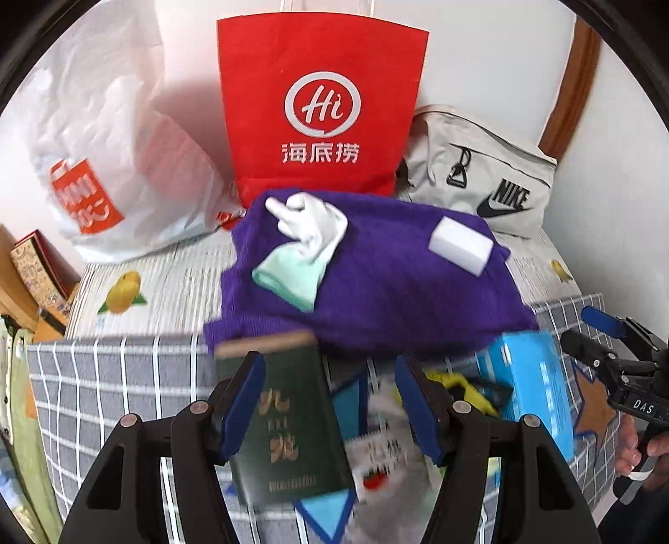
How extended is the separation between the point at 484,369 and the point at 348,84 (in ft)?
1.130

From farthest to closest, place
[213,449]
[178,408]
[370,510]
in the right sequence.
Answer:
[178,408] > [370,510] > [213,449]

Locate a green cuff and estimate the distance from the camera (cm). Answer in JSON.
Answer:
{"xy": [296, 278], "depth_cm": 26.6}

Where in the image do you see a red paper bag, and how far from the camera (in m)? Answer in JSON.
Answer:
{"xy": [322, 109], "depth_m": 0.237}

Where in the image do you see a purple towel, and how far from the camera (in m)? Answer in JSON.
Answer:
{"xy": [376, 289], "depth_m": 0.285}

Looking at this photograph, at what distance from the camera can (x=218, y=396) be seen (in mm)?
80

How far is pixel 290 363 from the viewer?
0.173 meters

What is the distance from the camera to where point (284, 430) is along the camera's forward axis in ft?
0.482

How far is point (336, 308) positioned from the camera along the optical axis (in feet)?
0.871

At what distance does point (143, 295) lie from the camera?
10.02 inches

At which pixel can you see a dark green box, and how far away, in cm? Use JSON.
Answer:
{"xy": [284, 423], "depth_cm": 15.0}

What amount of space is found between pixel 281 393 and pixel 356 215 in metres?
0.260

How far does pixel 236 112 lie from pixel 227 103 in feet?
0.053

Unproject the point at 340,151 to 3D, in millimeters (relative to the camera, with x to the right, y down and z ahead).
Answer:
(13, -174, 288)

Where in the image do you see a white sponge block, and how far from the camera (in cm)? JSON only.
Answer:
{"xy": [460, 245], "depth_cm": 29.8}

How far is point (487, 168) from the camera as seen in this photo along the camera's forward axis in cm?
30.6

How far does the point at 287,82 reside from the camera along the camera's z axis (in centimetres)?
20.5

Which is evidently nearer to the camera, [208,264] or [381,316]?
[381,316]

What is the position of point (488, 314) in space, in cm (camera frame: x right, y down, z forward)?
(20.2, 3.0, 28.1)

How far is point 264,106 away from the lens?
0.226m

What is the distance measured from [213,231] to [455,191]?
353 millimetres

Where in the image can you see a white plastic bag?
[109,168]

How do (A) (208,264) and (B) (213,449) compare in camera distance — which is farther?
(A) (208,264)
